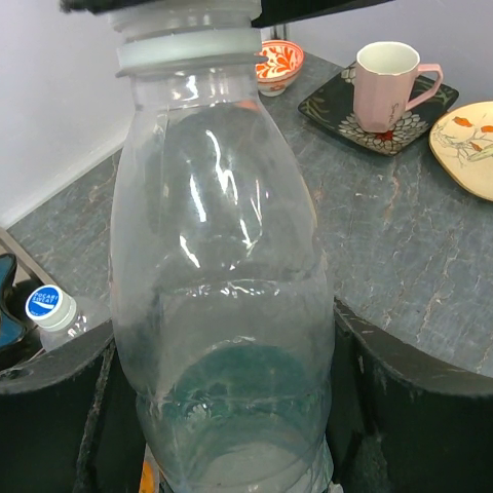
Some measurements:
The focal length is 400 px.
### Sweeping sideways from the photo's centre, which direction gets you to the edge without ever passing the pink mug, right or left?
Left.

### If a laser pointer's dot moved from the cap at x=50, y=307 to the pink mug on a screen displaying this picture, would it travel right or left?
Right.

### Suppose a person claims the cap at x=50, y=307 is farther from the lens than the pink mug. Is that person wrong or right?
Wrong.

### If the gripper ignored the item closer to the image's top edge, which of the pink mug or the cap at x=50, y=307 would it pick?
The cap.

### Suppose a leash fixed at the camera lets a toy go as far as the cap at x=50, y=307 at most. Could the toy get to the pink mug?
No.

